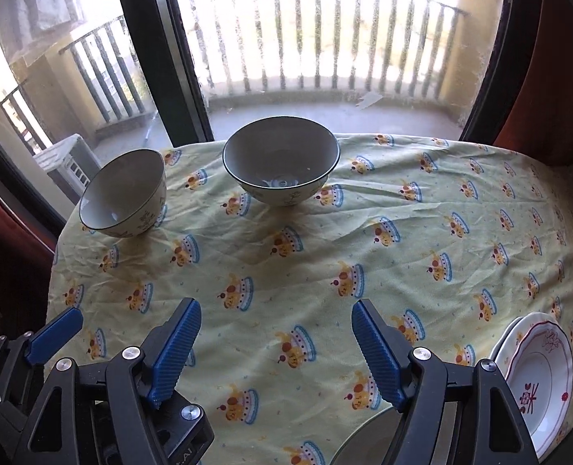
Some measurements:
Pixel (432,315) lies at roughly 8.8 in from the camera.
Measured from the camera, pixel (402,231) is 10.9 in away.
The estimated distance from pixel (335,154) to pixel (432,315) is 7.9 in.
Pixel (226,228) has a depth from the camera of 11.3 in.
Measured from the camera, pixel (335,154) is 10.1 in away.
In this image, the depth of pixel (209,98) is roughly 19.6 in.
Looking through the camera, pixel (216,37) is about 14.8 in away.
